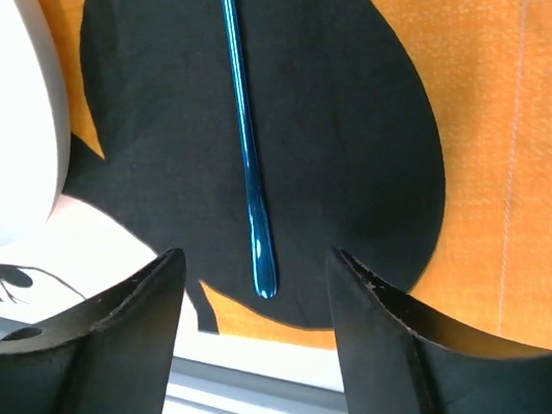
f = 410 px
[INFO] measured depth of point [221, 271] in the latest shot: 7 inches.
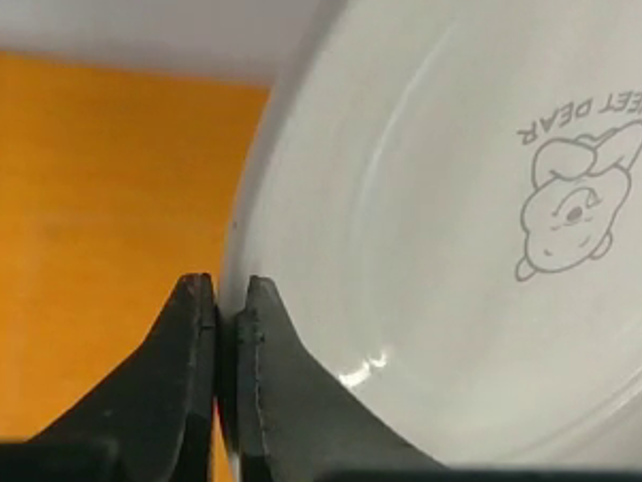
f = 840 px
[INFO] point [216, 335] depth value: 5 inches.
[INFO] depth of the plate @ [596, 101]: 7 inches.
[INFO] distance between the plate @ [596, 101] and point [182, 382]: 4 inches.
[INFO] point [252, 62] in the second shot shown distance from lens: 10 inches.
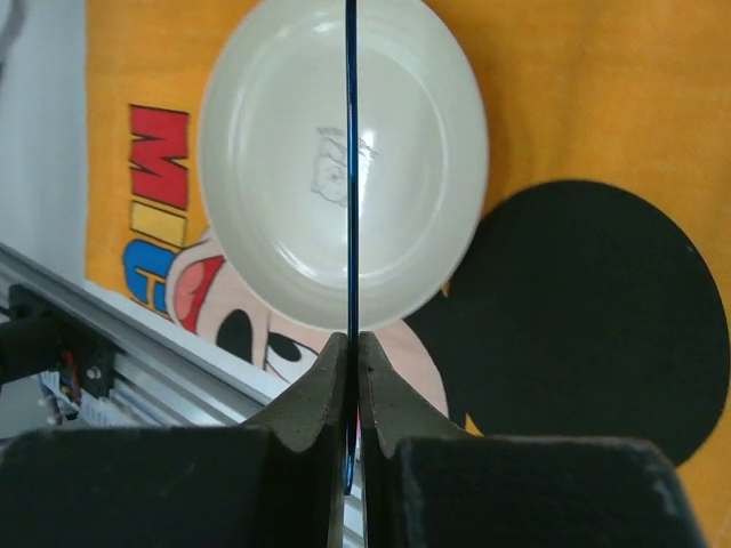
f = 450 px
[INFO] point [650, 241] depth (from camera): 8 inches.
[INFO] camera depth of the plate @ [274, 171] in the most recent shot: 12 inches.
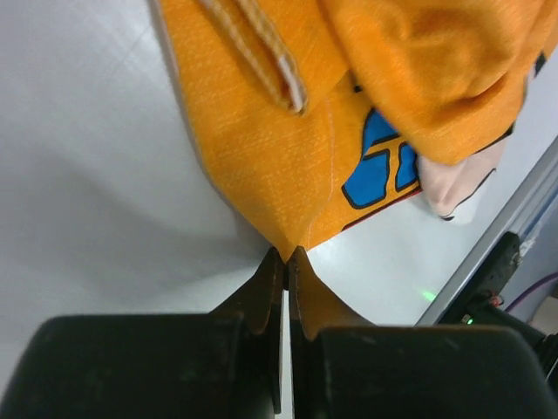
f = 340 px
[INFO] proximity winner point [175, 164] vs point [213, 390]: Point [213, 390].
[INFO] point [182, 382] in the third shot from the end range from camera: 4 inches.
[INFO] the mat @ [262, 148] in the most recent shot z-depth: 4 inches.
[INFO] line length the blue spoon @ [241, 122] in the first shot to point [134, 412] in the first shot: 4 inches.
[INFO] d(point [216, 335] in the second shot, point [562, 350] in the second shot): 5 inches.
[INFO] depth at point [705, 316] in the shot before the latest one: 8 inches.
